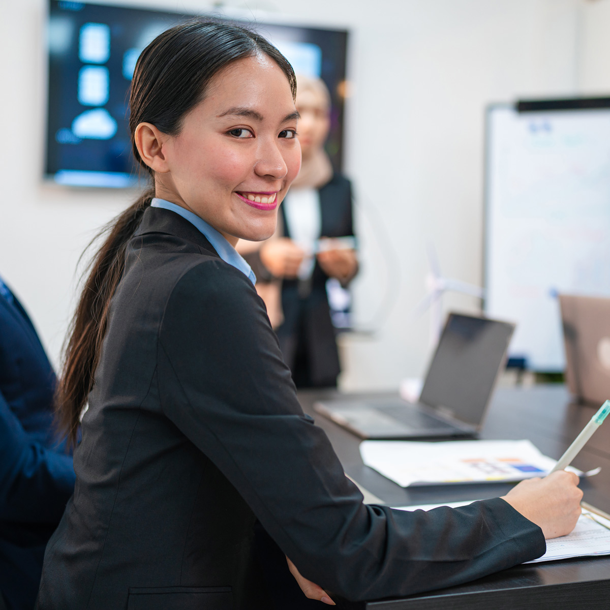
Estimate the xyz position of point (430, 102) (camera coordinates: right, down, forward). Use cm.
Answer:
(62, -99, 317)

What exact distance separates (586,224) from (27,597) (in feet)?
8.63

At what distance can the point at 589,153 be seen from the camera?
2.85 meters

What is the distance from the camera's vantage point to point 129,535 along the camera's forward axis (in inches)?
29.2

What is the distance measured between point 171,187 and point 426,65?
8.52 ft

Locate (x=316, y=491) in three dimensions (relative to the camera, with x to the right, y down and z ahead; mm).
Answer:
(12, 195, 677)

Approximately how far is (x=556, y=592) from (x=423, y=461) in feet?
1.51

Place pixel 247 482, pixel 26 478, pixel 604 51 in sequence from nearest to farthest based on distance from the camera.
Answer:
pixel 247 482 < pixel 26 478 < pixel 604 51

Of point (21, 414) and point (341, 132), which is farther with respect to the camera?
point (341, 132)

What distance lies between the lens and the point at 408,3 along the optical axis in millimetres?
3098

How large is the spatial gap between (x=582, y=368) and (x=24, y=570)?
54.3 inches

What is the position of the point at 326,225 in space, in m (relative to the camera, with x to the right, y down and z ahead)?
(0.08, -0.31, 2.55)

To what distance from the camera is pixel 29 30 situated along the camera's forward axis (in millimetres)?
2662

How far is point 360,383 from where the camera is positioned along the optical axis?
321cm

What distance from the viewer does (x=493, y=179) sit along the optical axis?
289 cm

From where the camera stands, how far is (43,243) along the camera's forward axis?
2768mm

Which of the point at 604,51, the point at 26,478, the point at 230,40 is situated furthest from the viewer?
the point at 604,51

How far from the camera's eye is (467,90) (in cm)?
321

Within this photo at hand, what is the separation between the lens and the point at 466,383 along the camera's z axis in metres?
1.45

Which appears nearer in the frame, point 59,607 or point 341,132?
point 59,607

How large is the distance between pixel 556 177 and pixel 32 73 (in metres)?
2.31

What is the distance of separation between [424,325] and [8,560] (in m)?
2.45

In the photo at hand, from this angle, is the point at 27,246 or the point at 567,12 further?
the point at 567,12
